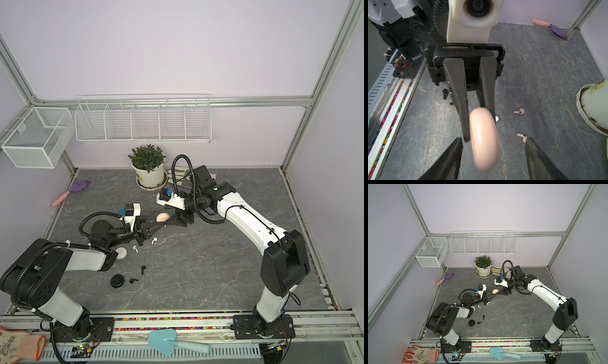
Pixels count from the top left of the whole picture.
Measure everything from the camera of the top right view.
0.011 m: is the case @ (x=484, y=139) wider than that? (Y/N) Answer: Y.
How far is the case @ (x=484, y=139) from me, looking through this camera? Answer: 0.08 m.
